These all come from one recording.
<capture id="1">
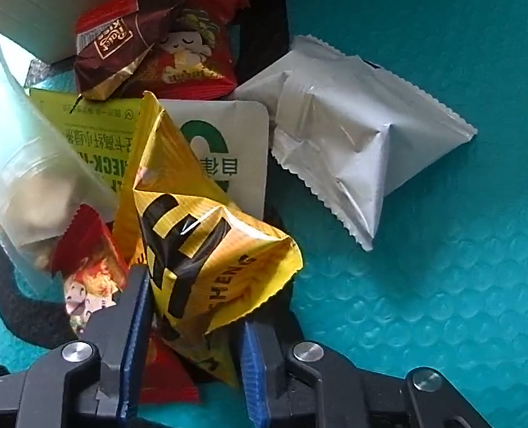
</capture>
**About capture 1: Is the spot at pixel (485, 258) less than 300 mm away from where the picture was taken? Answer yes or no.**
yes

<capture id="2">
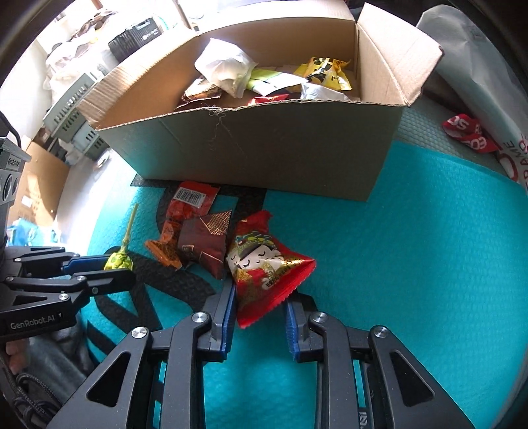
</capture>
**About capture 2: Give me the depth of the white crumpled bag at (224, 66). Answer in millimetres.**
roughly 174 mm

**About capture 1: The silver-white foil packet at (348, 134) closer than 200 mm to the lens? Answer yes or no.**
yes

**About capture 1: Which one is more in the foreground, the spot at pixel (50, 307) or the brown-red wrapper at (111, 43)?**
the brown-red wrapper at (111, 43)

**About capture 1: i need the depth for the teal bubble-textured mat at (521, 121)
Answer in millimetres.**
roughly 111 mm

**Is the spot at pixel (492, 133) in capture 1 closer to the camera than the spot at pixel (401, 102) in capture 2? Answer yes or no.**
no

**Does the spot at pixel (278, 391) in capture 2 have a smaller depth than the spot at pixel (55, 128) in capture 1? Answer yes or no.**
yes

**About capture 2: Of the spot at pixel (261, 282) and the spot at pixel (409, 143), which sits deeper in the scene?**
the spot at pixel (409, 143)

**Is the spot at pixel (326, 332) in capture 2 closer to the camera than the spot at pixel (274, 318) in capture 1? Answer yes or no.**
yes

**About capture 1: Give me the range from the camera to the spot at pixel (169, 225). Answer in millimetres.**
roughly 99 mm

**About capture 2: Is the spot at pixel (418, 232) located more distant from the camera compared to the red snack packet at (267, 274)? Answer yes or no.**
yes

